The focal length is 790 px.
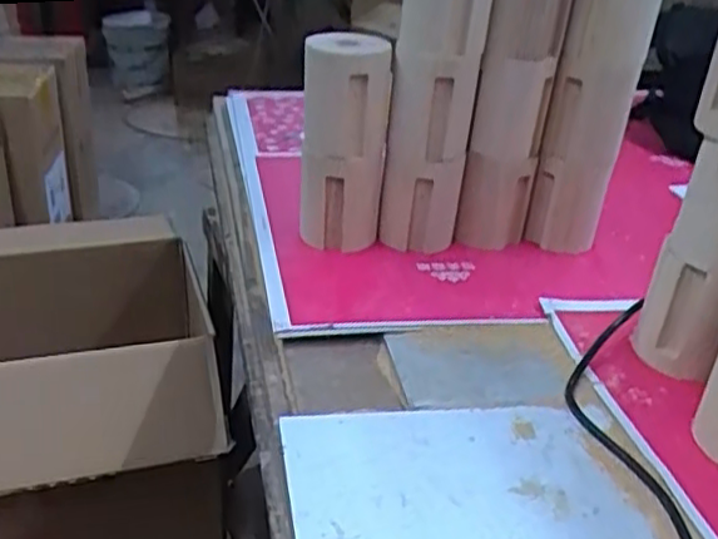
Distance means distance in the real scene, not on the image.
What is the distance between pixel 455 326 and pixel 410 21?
0.994 ft

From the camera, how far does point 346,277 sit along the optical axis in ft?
2.52

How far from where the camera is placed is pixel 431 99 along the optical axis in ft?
2.60

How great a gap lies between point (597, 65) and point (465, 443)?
1.335 ft

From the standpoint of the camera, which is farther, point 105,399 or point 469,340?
point 105,399

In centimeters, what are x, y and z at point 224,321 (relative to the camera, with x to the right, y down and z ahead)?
(-19.5, 7.6, 113.7)

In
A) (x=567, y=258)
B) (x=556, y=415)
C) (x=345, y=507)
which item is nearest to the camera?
(x=345, y=507)

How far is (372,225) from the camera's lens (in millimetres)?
826

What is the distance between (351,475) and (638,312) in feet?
1.04

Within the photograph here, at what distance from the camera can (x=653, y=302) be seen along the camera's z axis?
67.2 cm

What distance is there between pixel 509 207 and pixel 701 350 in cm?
27.0

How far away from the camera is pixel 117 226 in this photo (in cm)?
111.1

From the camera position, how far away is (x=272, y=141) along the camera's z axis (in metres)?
1.21

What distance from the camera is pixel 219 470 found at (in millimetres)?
1166

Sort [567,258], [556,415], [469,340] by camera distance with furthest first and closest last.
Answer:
[567,258], [469,340], [556,415]

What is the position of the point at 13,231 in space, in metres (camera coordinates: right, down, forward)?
(-0.505, -0.056, 1.136)

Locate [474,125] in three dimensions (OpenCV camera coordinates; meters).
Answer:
(0.120, -0.149, 0.819)

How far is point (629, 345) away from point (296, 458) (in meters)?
0.32

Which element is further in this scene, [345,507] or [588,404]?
[588,404]

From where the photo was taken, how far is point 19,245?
3.604 ft

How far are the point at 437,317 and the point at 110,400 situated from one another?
0.38 metres

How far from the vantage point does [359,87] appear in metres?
0.77
